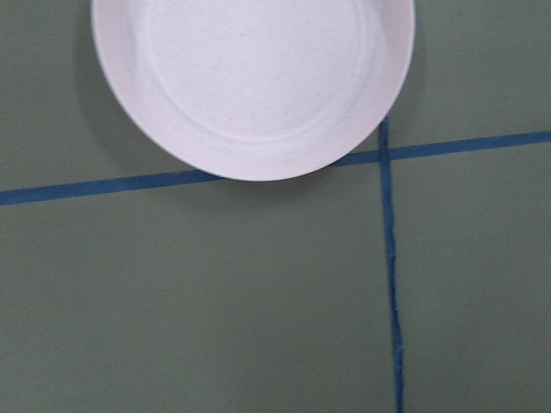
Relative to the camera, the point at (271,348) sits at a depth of 32.1 cm.
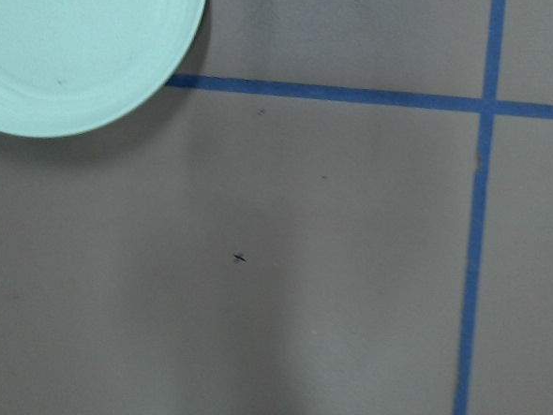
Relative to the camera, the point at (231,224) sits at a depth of 31.9 cm.
